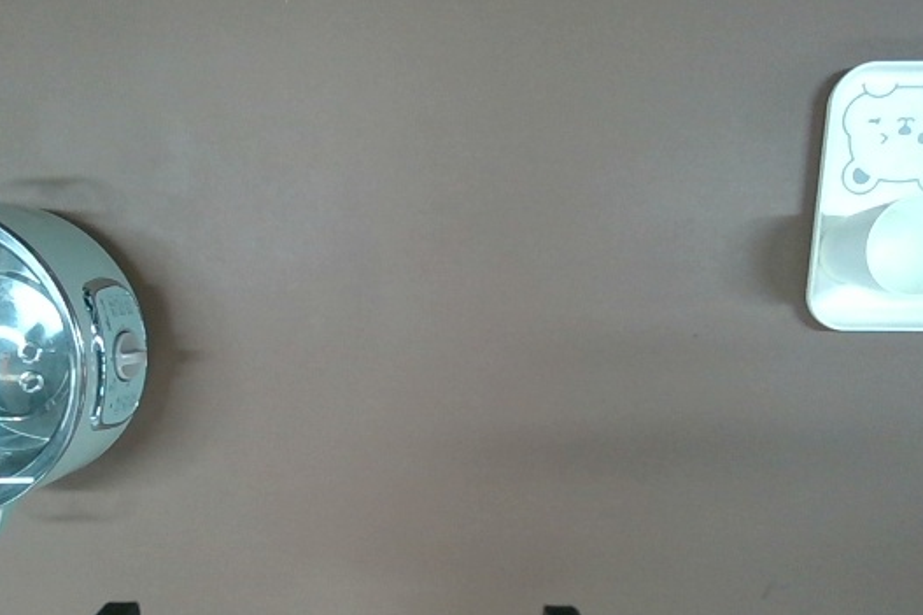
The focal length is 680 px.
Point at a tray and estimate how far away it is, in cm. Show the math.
Location: (843, 300)
Endpoints: (872, 62), (872, 332)
Size in pixels = 332 - 62 = 270 px
Real size ≈ 22.4 cm
Depth = focal length · real size / size in pixels = 680 · 22.4 / 270 = 56.4 cm
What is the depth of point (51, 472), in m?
0.534
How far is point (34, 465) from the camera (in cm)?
53.1
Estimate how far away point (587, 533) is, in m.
0.643
